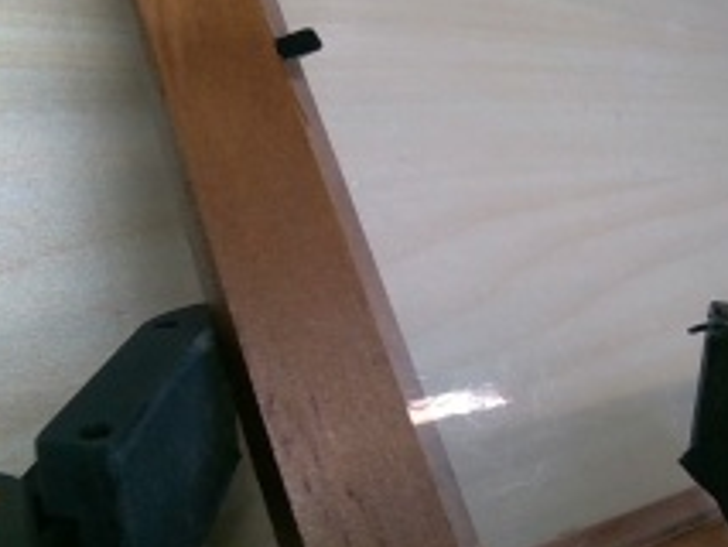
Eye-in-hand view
Checking: how far is the surface at (x=240, y=521) from my camera right now? A rough figure will do.
110 mm
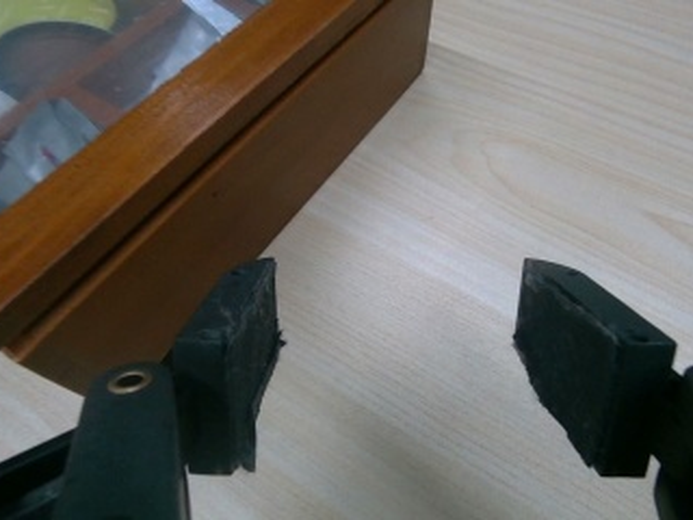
Checking: how far is the surface at (x=302, y=72) from my camera right now? A rough figure will do.
143 mm
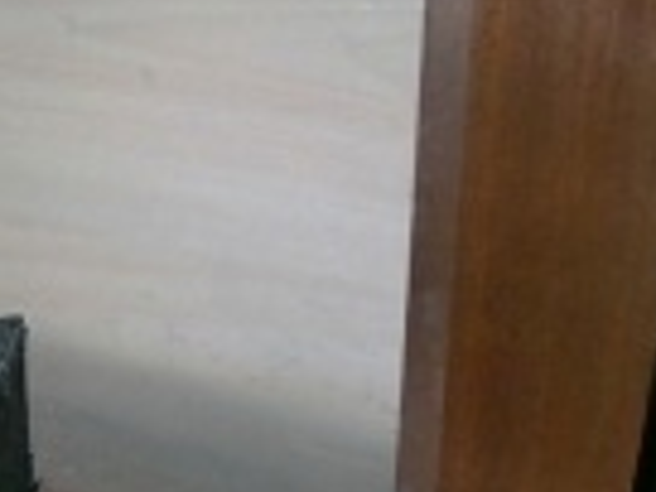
Checking: how far is the surface at (x=69, y=36) from my camera right now? A rough figure will do.
268 mm
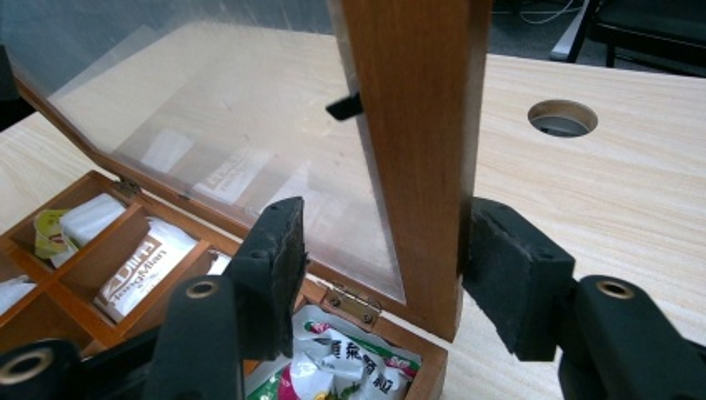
Checking: how far is the surface at (x=545, y=132) from my camera right now? A rough figure will do.
297 mm
